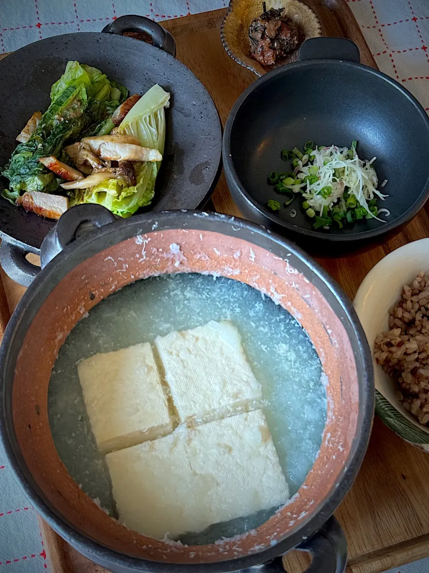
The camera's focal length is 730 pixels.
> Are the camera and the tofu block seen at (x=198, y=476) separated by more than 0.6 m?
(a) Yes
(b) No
(b) No
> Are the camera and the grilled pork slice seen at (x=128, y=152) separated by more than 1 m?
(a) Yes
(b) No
(b) No
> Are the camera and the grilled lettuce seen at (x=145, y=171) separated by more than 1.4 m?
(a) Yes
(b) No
(b) No
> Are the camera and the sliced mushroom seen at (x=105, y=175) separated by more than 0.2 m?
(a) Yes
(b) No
(a) Yes
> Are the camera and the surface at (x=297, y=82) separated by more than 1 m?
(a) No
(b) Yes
(a) No
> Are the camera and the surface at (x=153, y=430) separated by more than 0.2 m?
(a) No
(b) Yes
(b) Yes
